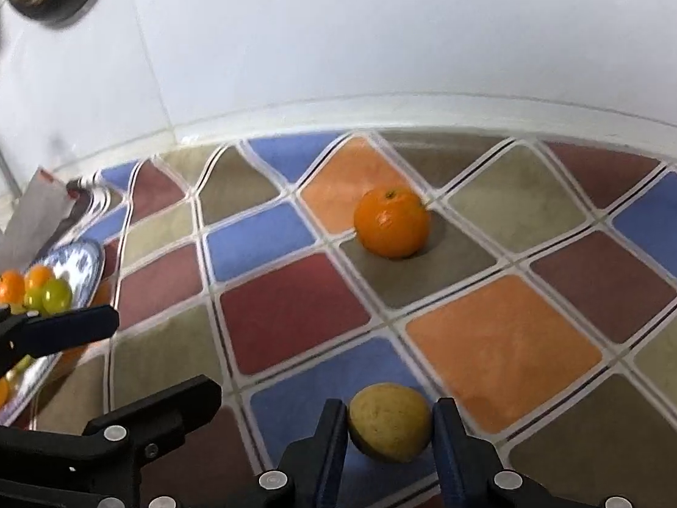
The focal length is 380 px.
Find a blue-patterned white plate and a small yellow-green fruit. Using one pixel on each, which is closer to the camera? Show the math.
Blue-patterned white plate: at (77, 261), depth ≈ 24.8 cm
Small yellow-green fruit: at (388, 415), depth ≈ 10.9 cm
Depths: 10.9 < 24.8
Closer to the camera: small yellow-green fruit
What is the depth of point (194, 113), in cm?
27.9
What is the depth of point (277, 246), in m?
0.23
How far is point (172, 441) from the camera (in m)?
0.10
